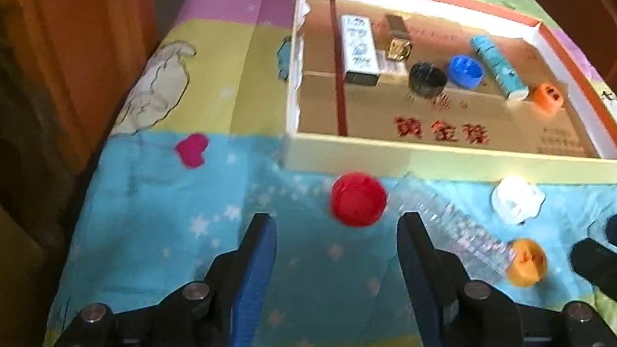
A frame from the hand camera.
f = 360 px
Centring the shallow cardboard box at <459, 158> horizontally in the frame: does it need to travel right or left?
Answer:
left
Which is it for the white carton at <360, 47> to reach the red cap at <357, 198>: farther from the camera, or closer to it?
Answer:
closer
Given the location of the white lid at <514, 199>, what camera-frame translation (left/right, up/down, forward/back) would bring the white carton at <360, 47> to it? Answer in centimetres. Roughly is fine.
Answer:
right by 10, down by 11, back by 6
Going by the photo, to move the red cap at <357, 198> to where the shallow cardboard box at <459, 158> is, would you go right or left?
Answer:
right
